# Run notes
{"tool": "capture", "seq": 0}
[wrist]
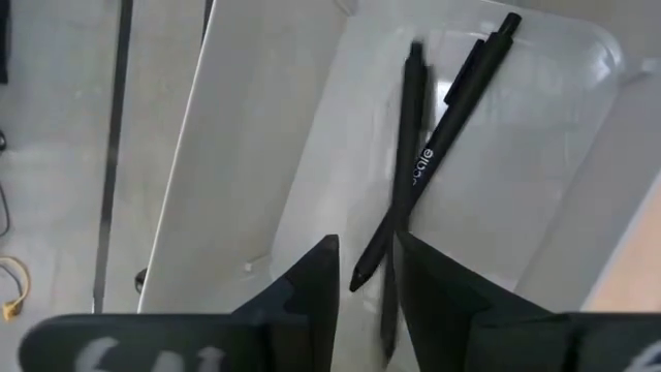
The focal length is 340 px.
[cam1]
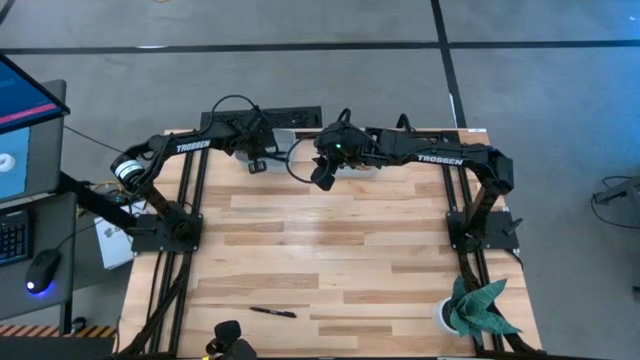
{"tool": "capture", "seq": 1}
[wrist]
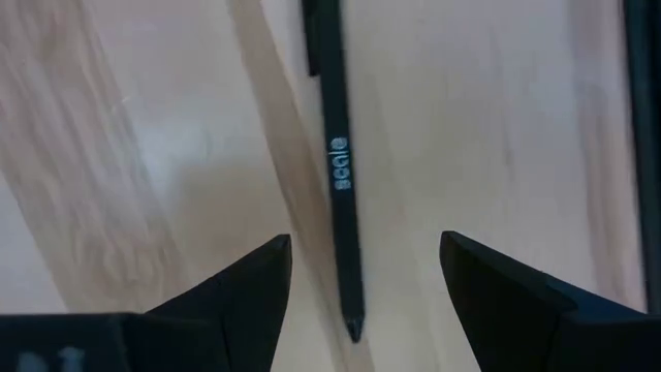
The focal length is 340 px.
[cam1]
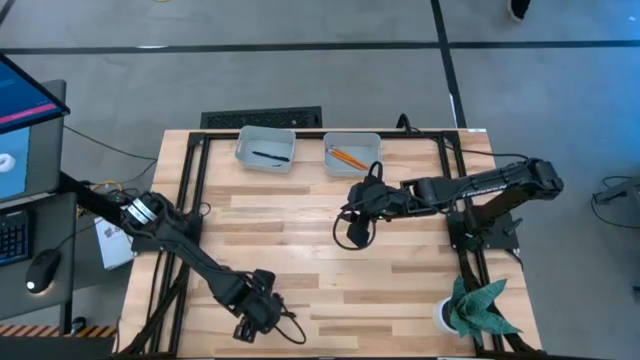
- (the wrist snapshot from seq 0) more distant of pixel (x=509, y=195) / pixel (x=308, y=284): Pixel (x=509, y=195).
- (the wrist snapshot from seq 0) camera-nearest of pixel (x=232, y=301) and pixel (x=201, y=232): Pixel (x=201, y=232).
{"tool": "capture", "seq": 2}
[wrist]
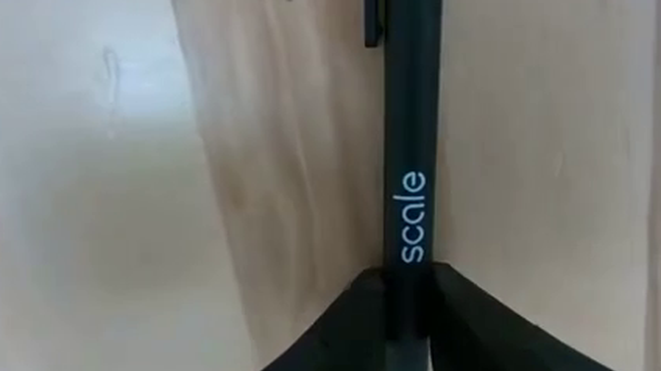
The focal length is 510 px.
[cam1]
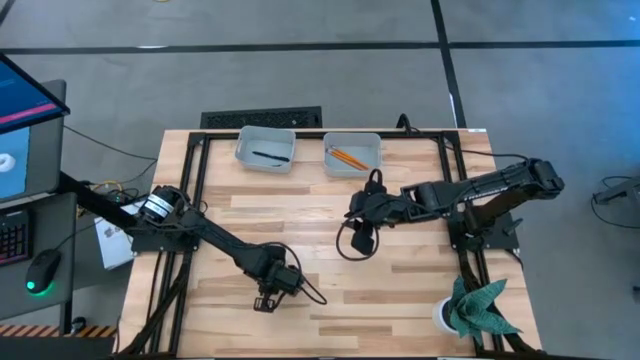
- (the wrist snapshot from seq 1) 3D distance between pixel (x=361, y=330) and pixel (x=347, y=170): 7 centimeters.
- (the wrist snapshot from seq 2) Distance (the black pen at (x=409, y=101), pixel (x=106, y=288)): 7 centimeters.
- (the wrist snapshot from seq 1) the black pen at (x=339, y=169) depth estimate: 12 centimeters.
